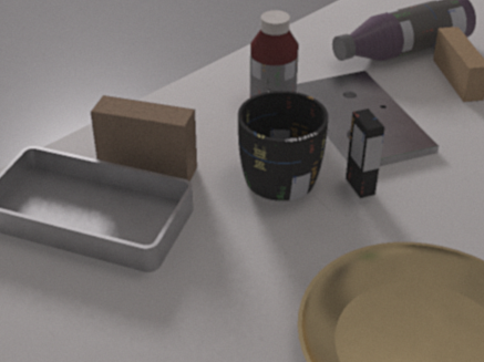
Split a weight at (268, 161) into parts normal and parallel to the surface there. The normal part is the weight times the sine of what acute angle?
2°
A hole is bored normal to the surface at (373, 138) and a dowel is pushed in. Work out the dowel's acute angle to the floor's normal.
90°
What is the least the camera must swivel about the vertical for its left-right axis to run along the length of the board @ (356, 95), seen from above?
70°
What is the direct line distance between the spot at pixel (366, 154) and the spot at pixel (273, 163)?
8 centimetres
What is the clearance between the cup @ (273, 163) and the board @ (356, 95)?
4 centimetres
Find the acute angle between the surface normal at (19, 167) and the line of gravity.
89°
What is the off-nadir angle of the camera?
51°
